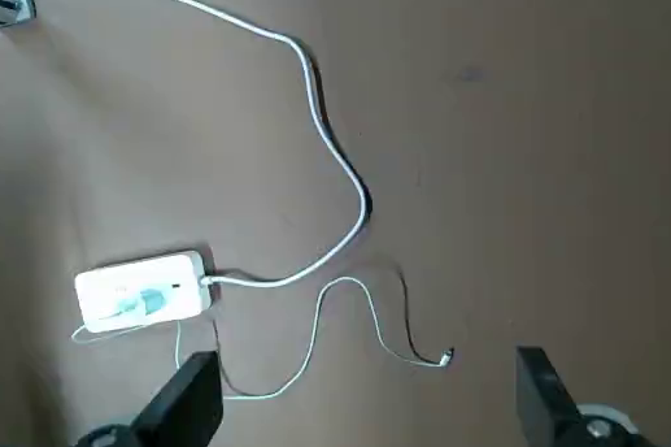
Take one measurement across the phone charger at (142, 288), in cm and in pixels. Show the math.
Real size ~ 8.9 cm
Endpoints: (137, 261), (149, 324)
Size in the image = sqrt((149 - 137)**2 + (324 - 261)**2) = 64 px
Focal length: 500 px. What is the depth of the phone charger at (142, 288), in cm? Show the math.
Distance = focal length * real size / size in the image = 500 * 8.9 / 64 = 69.5 cm
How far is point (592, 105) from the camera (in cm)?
63.3
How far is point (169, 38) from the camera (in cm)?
68.9
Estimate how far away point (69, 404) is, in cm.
75.1
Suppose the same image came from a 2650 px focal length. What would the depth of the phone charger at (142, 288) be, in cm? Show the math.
Distance = focal length * real size / size in the image = 2650 * 8.9 / 64 = 368.5 cm
